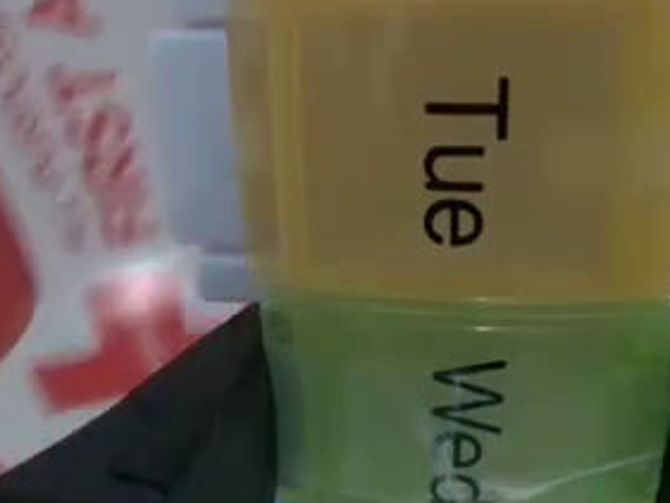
<question>Can you tell how far pixel (509, 29) is from the camera, in cm? No need to be exact. Digits only.</question>
<answer>7</answer>
<question>How far is the rainbow pill organizer at (454, 141) from me, looking through this camera, in cm? No need to be exact. Digits only.</question>
<answer>8</answer>
<question>Pixel (244, 148) or pixel (144, 325), farther from camera?</question>
<answer>pixel (144, 325)</answer>
<question>Pixel (354, 122) is how far from the camera, in cm? No need to be exact. Digits only.</question>
<answer>8</answer>
<question>Camera-wise, pixel (110, 461) or pixel (578, 485), which is closer?</question>
<answer>pixel (110, 461)</answer>
<question>is the camera less than 3 cm away from pixel (506, 160)
Answer yes or no.</question>
<answer>No.</answer>
<question>So how far is pixel (506, 160) from pixel (244, 148), in cm? No need to be exact. Digits only.</question>
<answer>3</answer>
